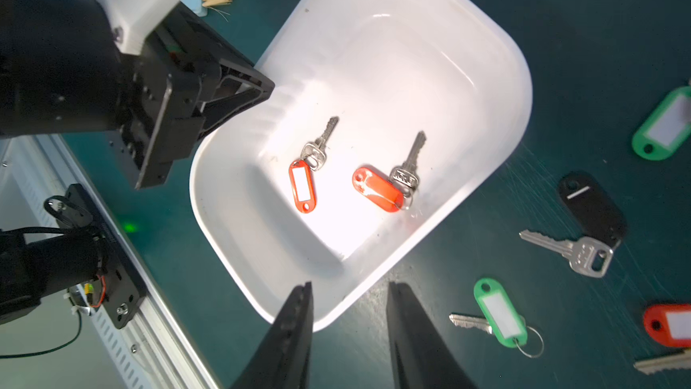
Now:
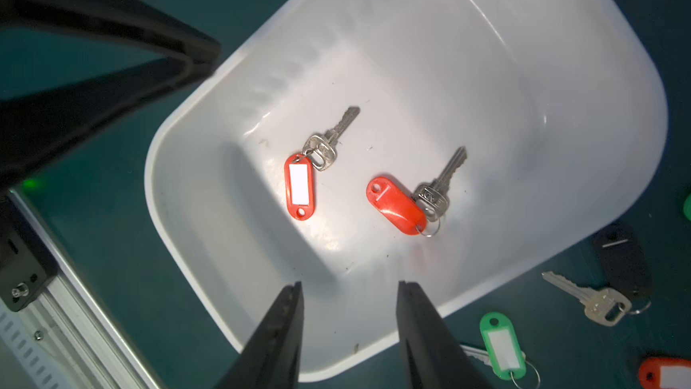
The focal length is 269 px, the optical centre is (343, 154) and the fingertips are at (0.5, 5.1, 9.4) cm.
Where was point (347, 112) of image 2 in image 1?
[329, 122]
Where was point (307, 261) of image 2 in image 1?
[316, 251]
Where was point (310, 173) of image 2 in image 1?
[308, 173]
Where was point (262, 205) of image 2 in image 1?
[278, 208]
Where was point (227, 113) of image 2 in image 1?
[244, 140]
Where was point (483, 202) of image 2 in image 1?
[446, 173]
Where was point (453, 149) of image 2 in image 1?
[415, 134]
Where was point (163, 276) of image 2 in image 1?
[216, 284]
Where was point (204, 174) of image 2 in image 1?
[231, 185]
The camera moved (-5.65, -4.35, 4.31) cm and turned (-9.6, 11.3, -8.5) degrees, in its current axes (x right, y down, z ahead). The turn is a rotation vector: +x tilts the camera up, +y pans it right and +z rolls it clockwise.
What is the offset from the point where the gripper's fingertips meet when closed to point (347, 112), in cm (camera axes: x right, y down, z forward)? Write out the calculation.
Match in image 1: (329, 122)
Lens distortion: small
With the camera's turn undone = (329, 122) rotated by (9.6, -11.3, 8.5) degrees = (282, 67)
Shift in x = 282 - 347 = -65 px
Pixels from centre = 282 - 343 = -61 px
Depth = (focal length * move right - pixels from centre * move ahead) / shift = (269 * (-5.65) - (-61) * 4.31) / (-65) = (-1519.85 - (-262.91)) / (-65) = -1256.94 / (-65) = 19.3 cm
Right of the camera ≈ 0.2 cm
Down from the camera ≈ -2.8 cm
From the fingertips = (right, down, depth) - fingertips = (0.2, -2.8, 19.3) - (0.5, 5.1, 9.4) = (-0.3, -7.9, 9.9) cm
Between the fingers? no
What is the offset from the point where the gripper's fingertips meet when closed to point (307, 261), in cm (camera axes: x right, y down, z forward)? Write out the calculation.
Match in image 1: (316, 251)
Lens distortion: small
With the camera's turn undone = (316, 251) rotated by (9.6, -11.3, 8.5) degrees = (252, 197)
Shift in y = 197 - 261 = -64 px
Pixels from centre = 197 - 154 = 43 px
Depth = (focal length * move down - pixels from centre * move ahead) / shift = (269 * (-4.35) - 43 * 4.31) / (-64) = (-1170.15 - 185.33) / (-64) = -1355.48 / (-64) = 21.2 cm
Right of the camera ≈ -2.9 cm
Down from the camera ≈ 7.9 cm
From the fingertips = (right, down, depth) - fingertips = (-2.9, 7.9, 21.2) - (0.5, 5.1, 9.4) = (-3.4, 2.8, 11.8) cm
Between the fingers? no
